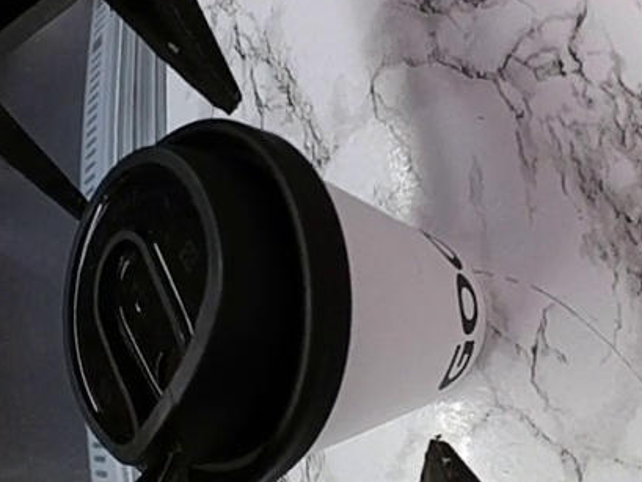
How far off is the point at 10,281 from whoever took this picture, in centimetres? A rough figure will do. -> 50 cm.
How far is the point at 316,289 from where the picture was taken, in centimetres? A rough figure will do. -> 9 cm.
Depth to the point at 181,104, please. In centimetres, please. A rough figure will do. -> 33 cm.
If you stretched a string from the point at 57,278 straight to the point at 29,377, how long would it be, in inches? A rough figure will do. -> 4 in.
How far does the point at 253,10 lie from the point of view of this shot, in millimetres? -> 298 mm.
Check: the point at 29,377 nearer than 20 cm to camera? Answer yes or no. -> No.
